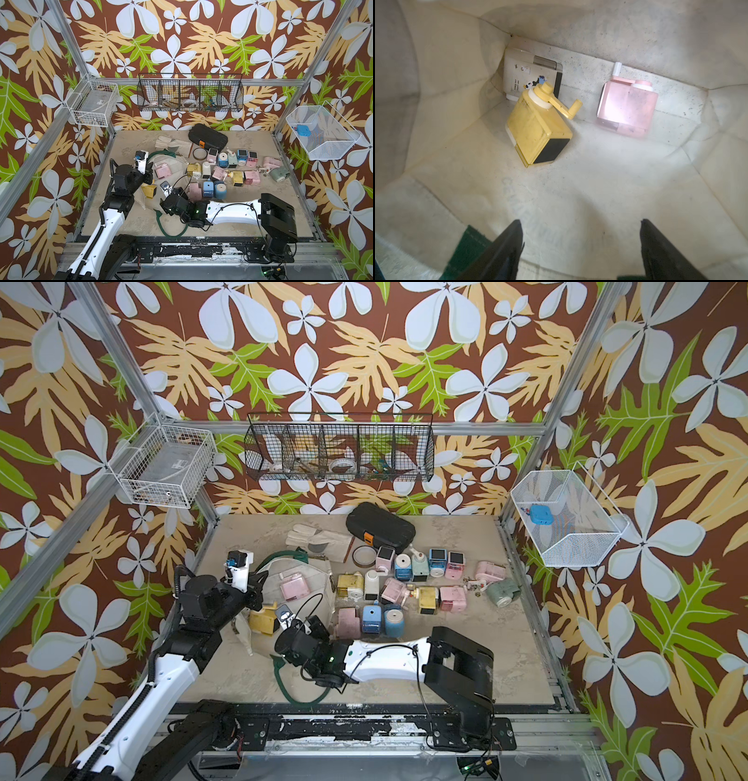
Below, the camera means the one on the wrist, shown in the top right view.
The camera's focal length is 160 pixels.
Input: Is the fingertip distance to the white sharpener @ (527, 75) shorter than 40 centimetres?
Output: yes
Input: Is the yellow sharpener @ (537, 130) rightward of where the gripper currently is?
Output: no
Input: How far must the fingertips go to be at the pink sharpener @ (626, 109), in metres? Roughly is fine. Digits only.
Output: 0.17
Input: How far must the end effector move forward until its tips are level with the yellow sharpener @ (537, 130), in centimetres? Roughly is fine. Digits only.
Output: 10
